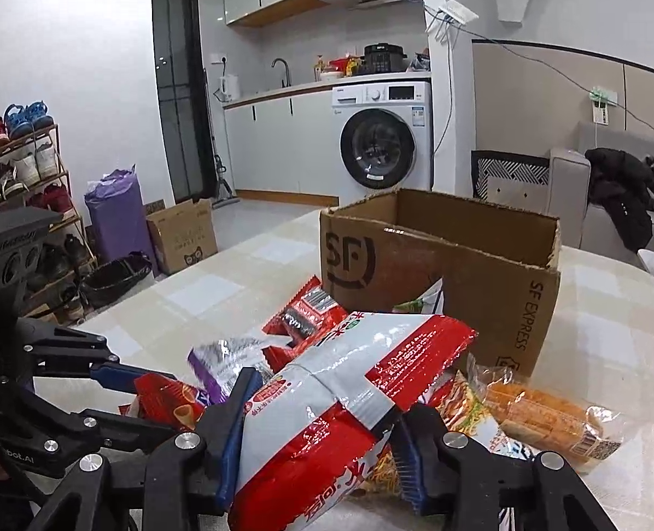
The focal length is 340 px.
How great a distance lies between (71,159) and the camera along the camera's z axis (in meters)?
1.409

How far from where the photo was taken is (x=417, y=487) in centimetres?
6.2

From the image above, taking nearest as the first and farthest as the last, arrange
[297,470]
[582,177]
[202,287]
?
[297,470] → [202,287] → [582,177]

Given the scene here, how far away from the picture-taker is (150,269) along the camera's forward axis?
100.6 cm

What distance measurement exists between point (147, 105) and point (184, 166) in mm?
1078

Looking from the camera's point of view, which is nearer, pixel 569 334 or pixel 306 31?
pixel 569 334

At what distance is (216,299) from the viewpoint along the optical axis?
42.3cm

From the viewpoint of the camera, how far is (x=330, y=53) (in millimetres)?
2506

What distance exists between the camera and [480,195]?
2.310 meters

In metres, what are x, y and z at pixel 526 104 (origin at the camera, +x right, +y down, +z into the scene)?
(1.391, -1.160, 1.854)

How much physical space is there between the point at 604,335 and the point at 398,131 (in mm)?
1926

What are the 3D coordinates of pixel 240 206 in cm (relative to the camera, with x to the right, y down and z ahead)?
(-77.6, -53.8, 293.6)

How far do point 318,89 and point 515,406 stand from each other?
8.188 feet

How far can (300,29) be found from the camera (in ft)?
8.371

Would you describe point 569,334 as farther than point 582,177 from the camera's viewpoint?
No

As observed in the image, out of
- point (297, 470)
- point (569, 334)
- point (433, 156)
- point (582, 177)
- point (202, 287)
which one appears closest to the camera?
point (297, 470)

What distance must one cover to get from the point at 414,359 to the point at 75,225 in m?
1.807

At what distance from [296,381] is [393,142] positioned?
219.6 cm

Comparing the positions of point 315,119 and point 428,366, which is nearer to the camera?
point 428,366

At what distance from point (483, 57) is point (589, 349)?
2.429 meters

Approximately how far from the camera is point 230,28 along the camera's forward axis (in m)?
2.564

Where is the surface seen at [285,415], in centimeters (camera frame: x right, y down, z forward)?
(-1.1, 4.1, 8.5)

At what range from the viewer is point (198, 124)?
2.716m
